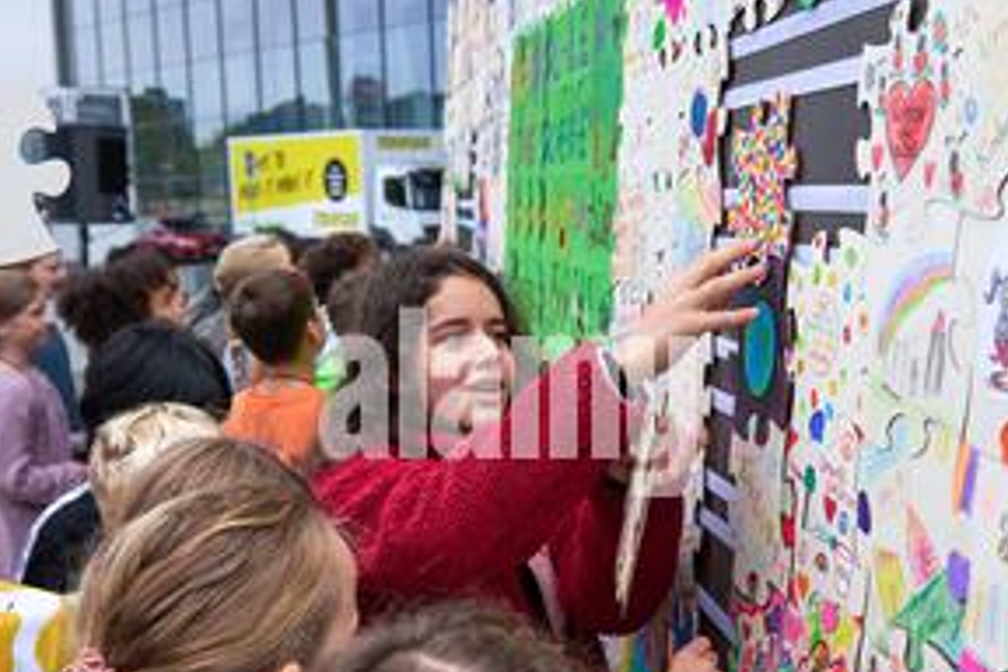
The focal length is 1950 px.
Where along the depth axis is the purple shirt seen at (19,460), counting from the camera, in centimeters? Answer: 364.1 cm from the camera.
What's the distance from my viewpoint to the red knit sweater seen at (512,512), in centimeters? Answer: Roughly 196.1 cm from the viewpoint.
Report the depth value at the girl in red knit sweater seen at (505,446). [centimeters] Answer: It's about 194.8 cm away.
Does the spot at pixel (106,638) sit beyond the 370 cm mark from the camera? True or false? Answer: false
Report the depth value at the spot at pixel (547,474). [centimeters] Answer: Depth: 195.6 cm.
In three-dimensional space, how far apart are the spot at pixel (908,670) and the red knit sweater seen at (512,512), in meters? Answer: They're about 0.454 m apart.
